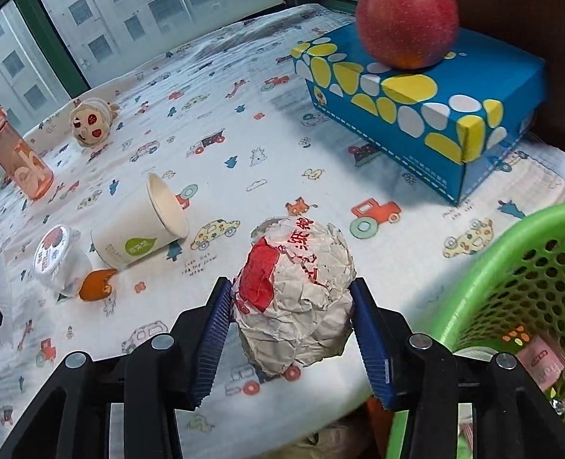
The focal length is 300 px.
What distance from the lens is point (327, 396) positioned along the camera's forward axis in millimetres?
171

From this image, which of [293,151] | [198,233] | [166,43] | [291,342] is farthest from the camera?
[166,43]

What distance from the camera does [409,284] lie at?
19.7 centimetres

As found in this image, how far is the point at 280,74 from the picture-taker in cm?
43.0

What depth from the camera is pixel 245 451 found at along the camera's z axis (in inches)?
6.34

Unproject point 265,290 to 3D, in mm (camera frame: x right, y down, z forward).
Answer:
(-6, 21, 104)

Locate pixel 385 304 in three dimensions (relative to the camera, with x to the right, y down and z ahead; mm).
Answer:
(69, 51, 194)

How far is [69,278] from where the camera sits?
258mm

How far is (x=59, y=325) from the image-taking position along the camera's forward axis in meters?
0.27

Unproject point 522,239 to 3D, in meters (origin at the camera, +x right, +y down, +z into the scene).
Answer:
(0.140, 0.008, 0.136)

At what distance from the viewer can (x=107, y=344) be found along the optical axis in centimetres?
24.0

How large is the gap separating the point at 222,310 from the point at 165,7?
753 millimetres

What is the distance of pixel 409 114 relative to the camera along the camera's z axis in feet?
0.63

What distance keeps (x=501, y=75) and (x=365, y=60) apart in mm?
120

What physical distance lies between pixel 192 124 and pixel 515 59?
1.351 ft

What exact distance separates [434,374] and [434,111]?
16.5cm

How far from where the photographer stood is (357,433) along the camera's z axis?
44.8 centimetres

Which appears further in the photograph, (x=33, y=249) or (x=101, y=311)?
(x=33, y=249)

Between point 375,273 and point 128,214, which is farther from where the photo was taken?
point 128,214

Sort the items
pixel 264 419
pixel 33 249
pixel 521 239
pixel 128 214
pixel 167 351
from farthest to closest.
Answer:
pixel 33 249 → pixel 128 214 → pixel 264 419 → pixel 521 239 → pixel 167 351

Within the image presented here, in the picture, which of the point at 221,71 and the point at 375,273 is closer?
the point at 375,273

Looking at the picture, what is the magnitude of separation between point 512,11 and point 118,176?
0.53 metres

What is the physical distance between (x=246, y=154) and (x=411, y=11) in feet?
0.76
